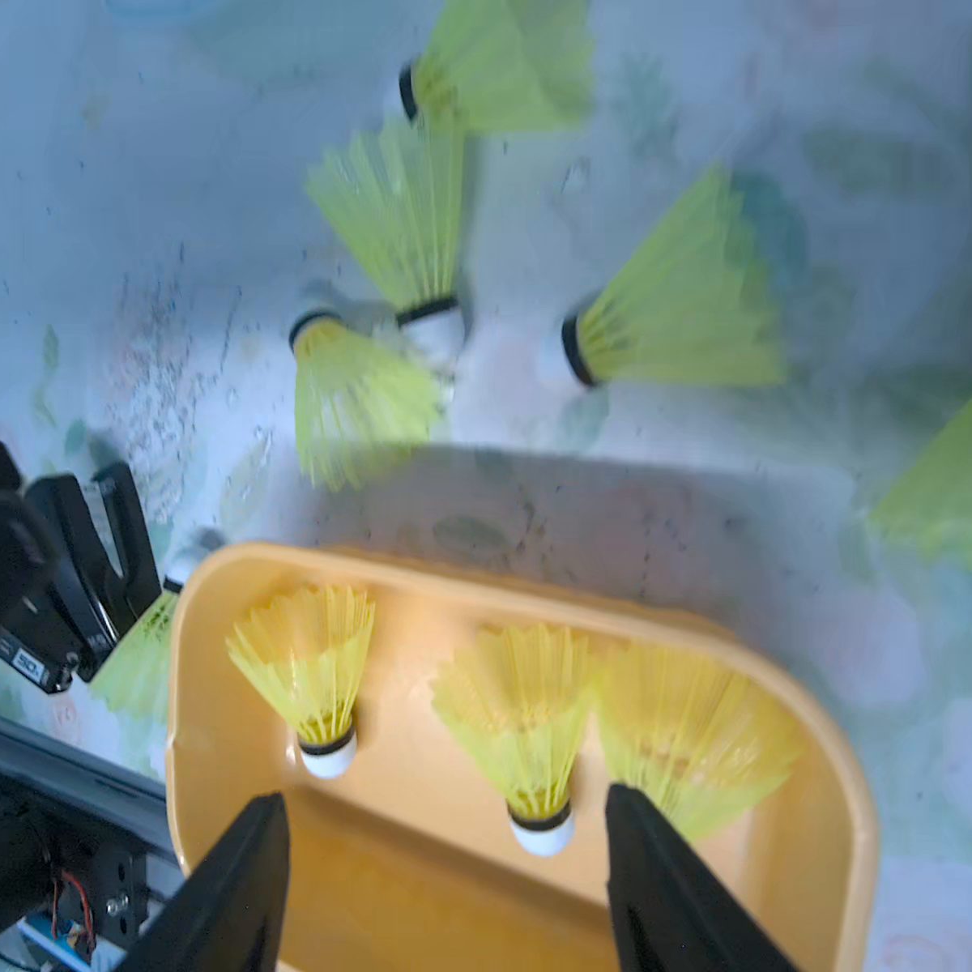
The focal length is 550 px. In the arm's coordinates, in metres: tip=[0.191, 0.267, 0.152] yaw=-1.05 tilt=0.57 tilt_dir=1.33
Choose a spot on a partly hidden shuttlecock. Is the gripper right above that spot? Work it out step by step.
Partly hidden shuttlecock: at (513, 690)
Where the gripper would land: (577, 603)
Offset right in the picture ≈ -0.023 m
Offset up in the picture ≈ -0.034 m
Picture right, in the arm's axes = (cos(yaw), sin(yaw)) = (cos(-1.05), sin(-1.05)) = (0.498, -0.867)
Picture up, in the arm's axes = (-sin(yaw), cos(yaw)) = (0.867, 0.498)
Move = offset right · picture right + offset up · picture up = -0.023 · (0.498, -0.867) + (-0.034) · (0.867, 0.498) = (-0.041, 0.003) m
Target = tip + move = (0.191, 0.267) + (-0.041, 0.003) = (0.150, 0.270) m
Distance to move = √((-0.041)² + 0.003²) = 0.041 m
Lined up (within 0.02 m)? 0.041 ≥ 0.02, so no
